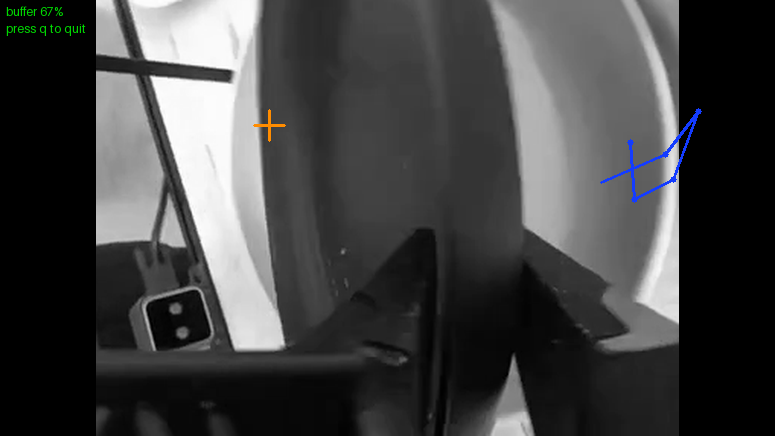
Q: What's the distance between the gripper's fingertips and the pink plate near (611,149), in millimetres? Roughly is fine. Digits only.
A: 73
